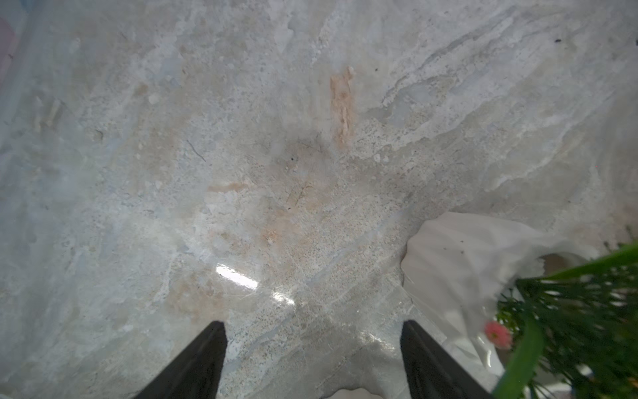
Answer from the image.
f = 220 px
1. Point to the bare marble tabletop, then give the depth in cm.
(241, 155), 17 cm
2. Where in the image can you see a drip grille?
Can't see any drip grille.
